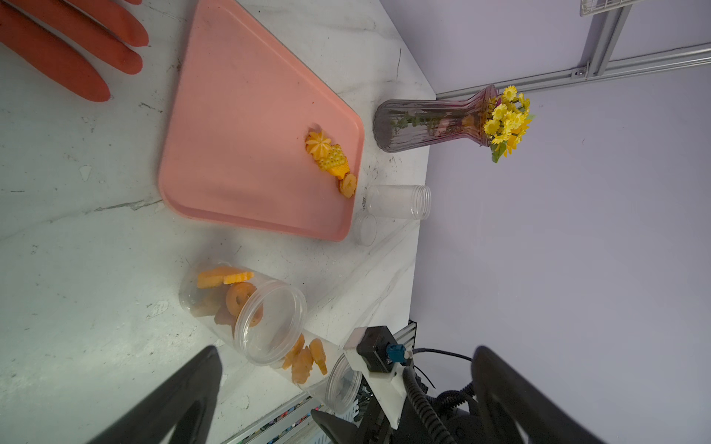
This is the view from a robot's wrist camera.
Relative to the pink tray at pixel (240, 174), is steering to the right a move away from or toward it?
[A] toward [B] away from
B
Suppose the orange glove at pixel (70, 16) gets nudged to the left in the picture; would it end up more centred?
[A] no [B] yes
A
